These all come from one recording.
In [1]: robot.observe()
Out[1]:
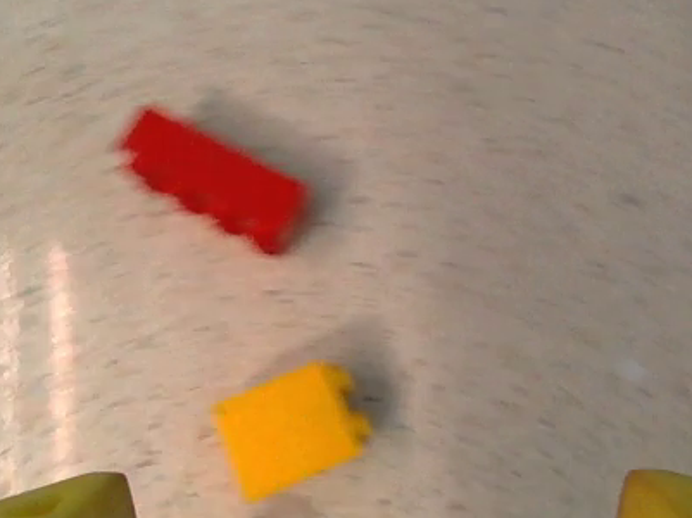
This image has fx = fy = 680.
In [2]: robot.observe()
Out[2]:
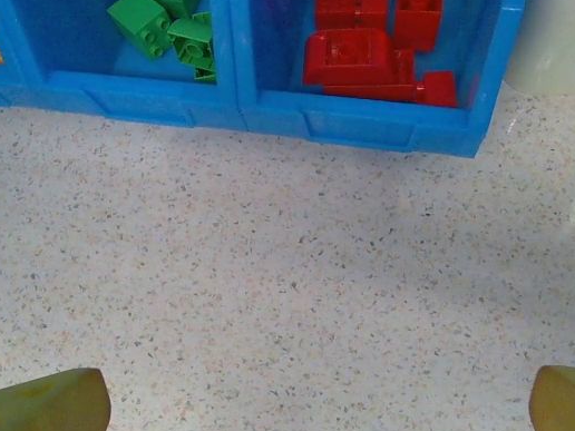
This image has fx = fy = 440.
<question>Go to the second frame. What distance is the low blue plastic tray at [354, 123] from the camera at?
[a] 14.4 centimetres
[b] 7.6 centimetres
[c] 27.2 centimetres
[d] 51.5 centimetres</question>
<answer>[c] 27.2 centimetres</answer>
